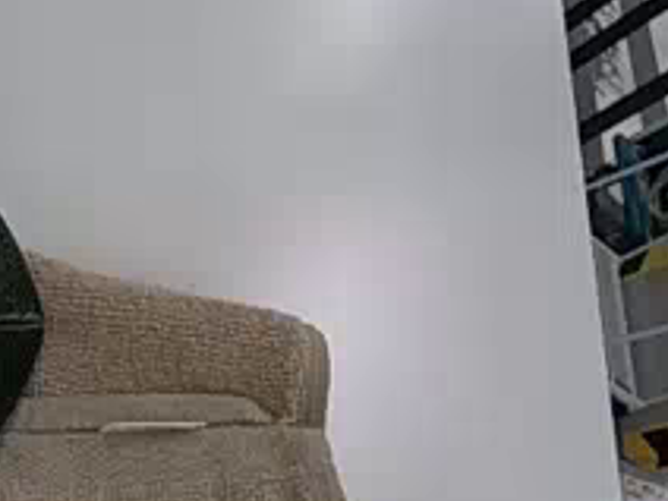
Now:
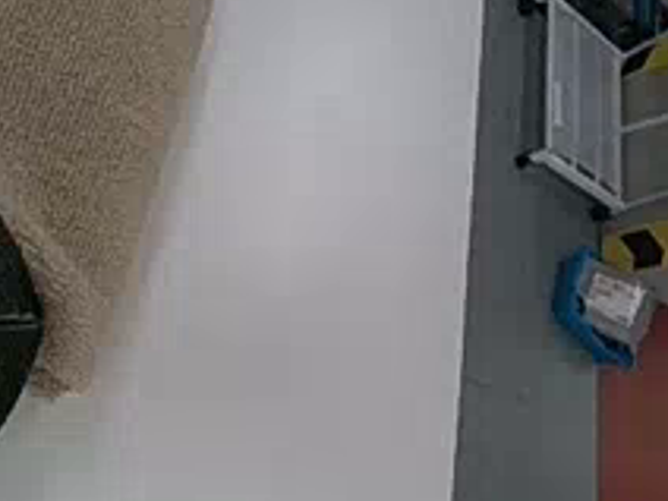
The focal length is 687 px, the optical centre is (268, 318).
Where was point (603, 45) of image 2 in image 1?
[602, 251]
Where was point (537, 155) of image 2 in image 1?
hidden
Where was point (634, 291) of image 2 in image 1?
[665, 493]
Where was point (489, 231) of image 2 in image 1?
hidden
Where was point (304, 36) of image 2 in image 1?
[470, 382]
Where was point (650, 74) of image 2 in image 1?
[648, 276]
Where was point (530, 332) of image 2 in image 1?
out of view
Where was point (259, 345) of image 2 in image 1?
out of view
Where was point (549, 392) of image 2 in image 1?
out of view
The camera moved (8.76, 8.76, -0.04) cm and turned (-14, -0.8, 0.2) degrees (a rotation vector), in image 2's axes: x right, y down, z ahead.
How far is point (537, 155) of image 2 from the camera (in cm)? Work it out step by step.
In image 1: hidden, so can't triangulate
Estimated depth ≈ 184.3 cm
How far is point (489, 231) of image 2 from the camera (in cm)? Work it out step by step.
In image 1: hidden, so can't triangulate
Estimated depth ≈ 176.7 cm
